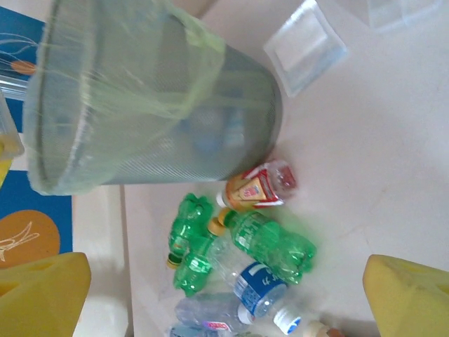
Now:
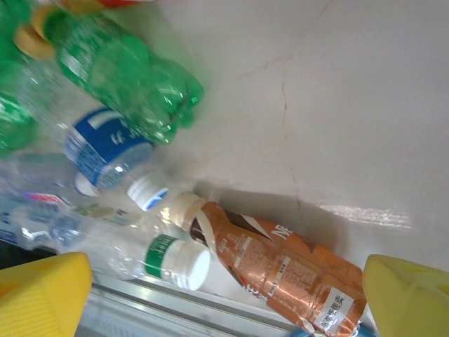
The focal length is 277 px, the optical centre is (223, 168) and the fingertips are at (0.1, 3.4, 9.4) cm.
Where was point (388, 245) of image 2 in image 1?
out of view
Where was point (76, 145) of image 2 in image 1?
[242, 286]
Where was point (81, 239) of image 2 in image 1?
out of view
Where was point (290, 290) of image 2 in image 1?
out of view
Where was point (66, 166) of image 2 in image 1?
[231, 302]
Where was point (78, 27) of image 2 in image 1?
[244, 221]
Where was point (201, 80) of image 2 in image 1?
[313, 242]
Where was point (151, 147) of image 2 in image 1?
[286, 287]
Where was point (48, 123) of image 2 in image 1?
[225, 273]
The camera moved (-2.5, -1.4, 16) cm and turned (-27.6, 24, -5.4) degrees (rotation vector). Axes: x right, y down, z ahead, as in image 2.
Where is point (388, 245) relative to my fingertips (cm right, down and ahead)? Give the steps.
Match in image 1: out of view, so can't triangulate
Depth: about 20.3 cm
Right of the camera: about 12.3 cm
Down from the camera: about 5.7 cm
Offset = (right, down, depth) - fingertips = (12.3, 5.7, 20.3) - (0.1, 3.4, 9.4) = (12.2, 2.3, 10.9) cm
Between the fingers? no
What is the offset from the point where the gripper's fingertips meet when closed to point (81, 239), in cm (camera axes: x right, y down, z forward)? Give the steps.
Match in image 1: out of view, so can't triangulate
Depth: about 27.2 cm
Right of the camera: about -14.1 cm
Down from the camera: about 7.0 cm
Offset = (right, down, depth) - fingertips = (-14.1, 7.0, 27.2) - (0.1, 3.4, 9.4) = (-14.2, 3.6, 17.8) cm
Between the fingers? no
